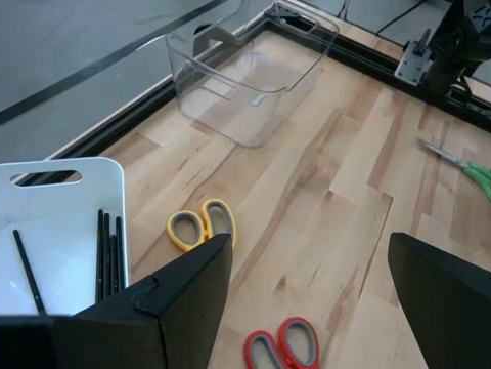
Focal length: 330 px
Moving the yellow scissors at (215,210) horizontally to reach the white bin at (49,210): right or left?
left

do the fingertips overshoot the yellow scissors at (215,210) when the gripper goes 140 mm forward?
nope

